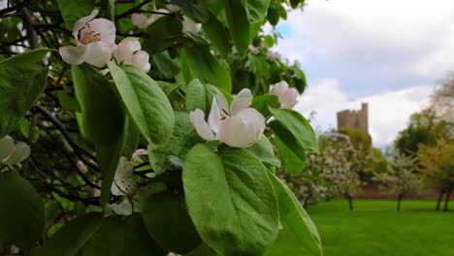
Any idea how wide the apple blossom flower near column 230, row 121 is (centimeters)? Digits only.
5

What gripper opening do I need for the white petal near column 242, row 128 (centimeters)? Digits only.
2

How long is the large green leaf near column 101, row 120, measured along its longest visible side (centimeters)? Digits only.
9

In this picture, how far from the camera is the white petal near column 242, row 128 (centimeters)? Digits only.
42

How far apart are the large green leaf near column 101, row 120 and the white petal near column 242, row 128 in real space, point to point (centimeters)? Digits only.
9

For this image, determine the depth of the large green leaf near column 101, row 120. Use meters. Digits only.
0.42

